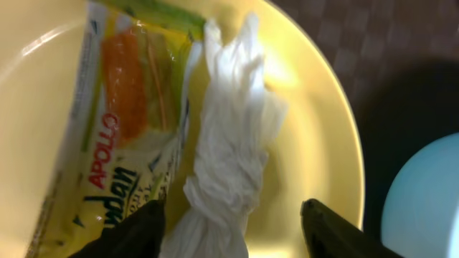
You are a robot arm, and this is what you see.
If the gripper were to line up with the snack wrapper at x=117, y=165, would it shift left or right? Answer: left
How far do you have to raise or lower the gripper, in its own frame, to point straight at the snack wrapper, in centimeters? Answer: 1.3 up
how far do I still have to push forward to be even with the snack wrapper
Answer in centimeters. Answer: 1.3
